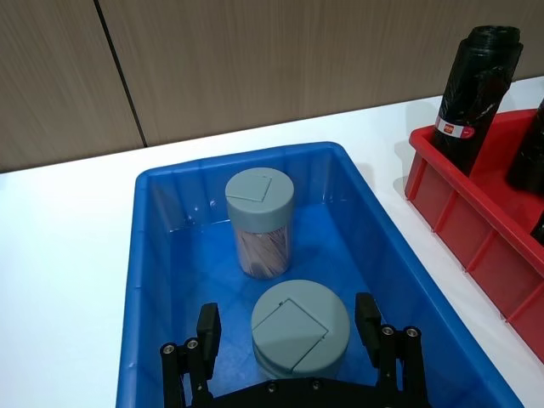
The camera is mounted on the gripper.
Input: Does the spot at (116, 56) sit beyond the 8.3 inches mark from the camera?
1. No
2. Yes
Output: 2
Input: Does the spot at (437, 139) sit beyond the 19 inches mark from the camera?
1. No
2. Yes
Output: 1
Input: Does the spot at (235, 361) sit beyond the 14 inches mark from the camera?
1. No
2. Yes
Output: 1
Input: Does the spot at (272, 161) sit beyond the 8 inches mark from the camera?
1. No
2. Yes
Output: 2
